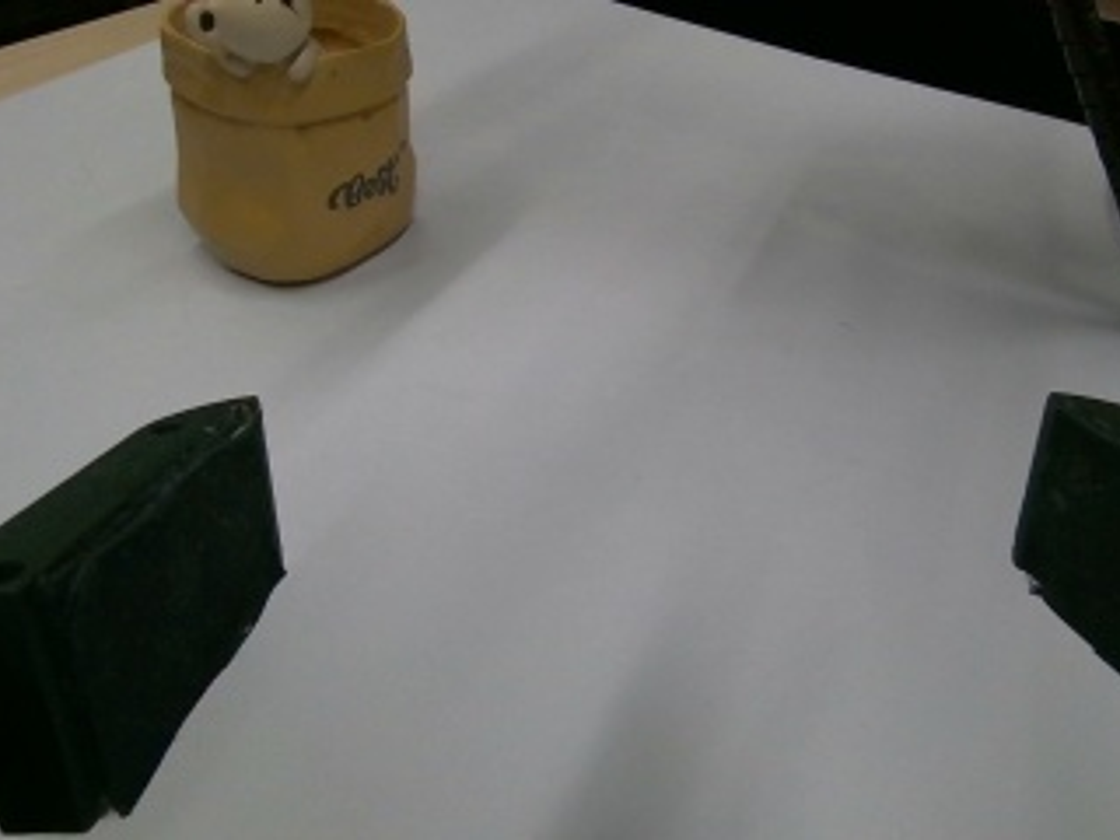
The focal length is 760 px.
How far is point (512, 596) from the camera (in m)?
0.193
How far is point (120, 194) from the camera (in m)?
0.298
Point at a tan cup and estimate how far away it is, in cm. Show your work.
Position in the image: (292, 148)
Edges: (179, 149), (406, 134)
Size in the image = √((406 − 179)² + (149 − 134)²) = 227 px
True size ≈ 7.3 cm
Distance = focal length × true size ÷ size in the image = 760 × 7.3 ÷ 227 = 24.4 cm
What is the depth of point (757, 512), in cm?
22.1
